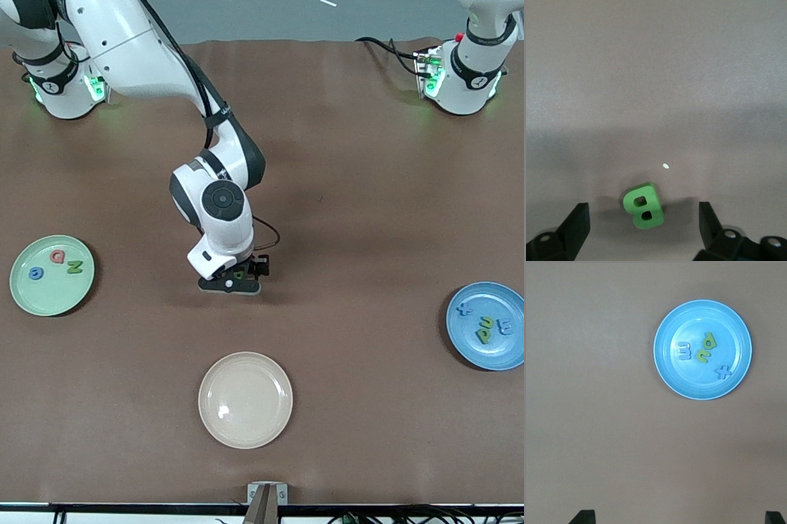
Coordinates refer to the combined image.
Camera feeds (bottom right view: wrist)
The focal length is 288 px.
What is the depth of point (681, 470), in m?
0.658
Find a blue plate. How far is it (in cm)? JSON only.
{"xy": [681, 379], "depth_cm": 60.9}
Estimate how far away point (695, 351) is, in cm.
60.0
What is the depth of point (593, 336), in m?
0.607
